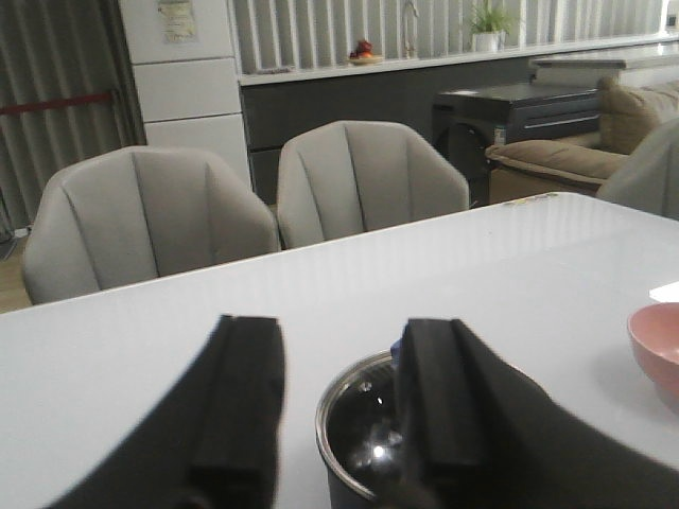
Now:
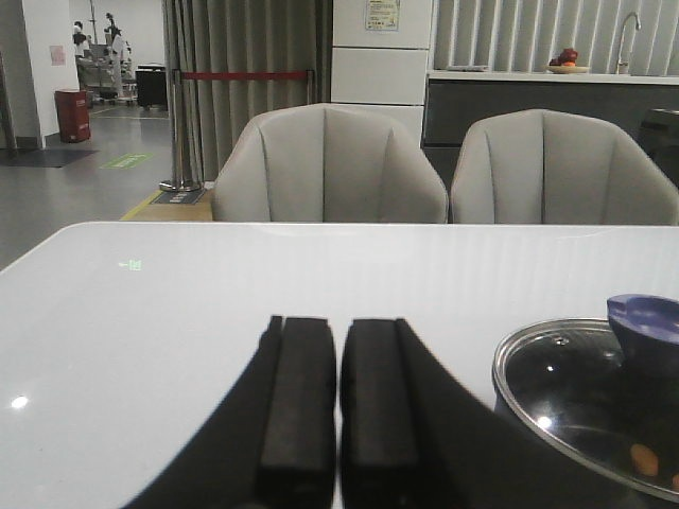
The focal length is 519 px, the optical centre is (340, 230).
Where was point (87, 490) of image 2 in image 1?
out of view
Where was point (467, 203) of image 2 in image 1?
[294, 221]
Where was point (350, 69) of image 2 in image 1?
[156, 86]
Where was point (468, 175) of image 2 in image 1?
[289, 195]
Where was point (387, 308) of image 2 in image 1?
hidden
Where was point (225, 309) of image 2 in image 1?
[60, 414]
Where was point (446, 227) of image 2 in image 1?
[277, 255]
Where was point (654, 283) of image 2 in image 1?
[450, 275]
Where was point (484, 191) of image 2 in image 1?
[307, 207]
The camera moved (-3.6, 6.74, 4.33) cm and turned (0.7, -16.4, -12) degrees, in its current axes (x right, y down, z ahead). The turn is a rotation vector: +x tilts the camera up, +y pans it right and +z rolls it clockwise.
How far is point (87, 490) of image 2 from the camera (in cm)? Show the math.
Match in image 1: out of view, so can't triangulate
Depth by eye ≈ 33.5 cm
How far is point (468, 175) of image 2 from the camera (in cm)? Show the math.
Match in image 1: (289, 195)
Lens distortion: small
Without the rotation = (289, 195) rotated by (-0.7, 16.4, 12) degrees = (446, 207)
Parallax in y = 207 − 175 = 32 px
Pixels from centre = 207 − 230 = -23 px
Depth = (focal length × move down − pixels from centre × move ahead) / parallax = (519 × 6.74 − (-23) × 4.33) / 32 = (3498.06 − (-99.59)) / 32 = 3597.65 / 32 = 112.4 cm
